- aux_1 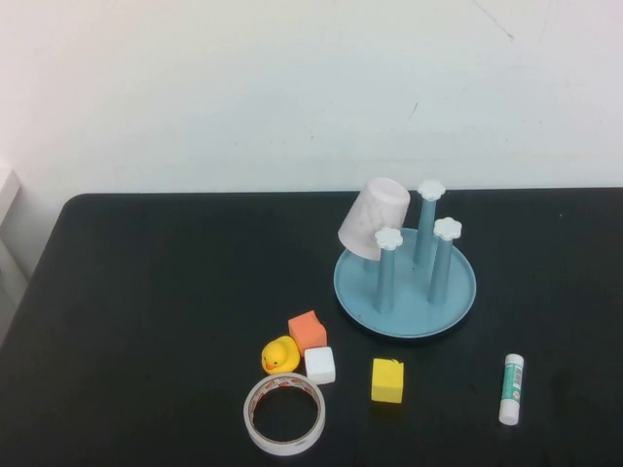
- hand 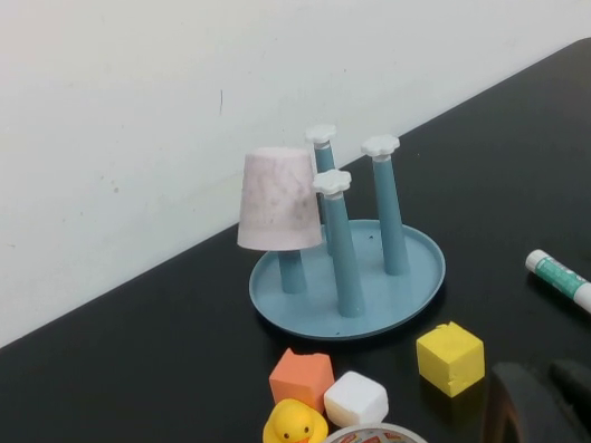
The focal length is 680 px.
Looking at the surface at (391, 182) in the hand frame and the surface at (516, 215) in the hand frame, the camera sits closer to the surface at (391, 182) in the hand frame.
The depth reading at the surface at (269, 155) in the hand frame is 58.9 centimetres.
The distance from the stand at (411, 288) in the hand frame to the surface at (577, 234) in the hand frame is 18.0 centimetres.
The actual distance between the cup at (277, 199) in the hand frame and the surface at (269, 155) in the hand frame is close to 3.8 centimetres.
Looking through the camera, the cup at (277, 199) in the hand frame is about 58.8 centimetres away.
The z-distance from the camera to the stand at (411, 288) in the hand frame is 64.2 centimetres.
